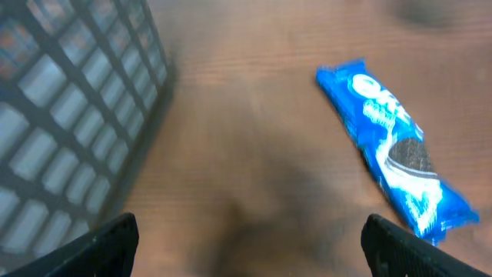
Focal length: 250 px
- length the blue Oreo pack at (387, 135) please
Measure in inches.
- 7.0 in.
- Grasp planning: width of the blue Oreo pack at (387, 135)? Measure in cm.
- 5.1 cm.
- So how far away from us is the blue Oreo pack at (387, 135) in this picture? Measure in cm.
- 21.7 cm.
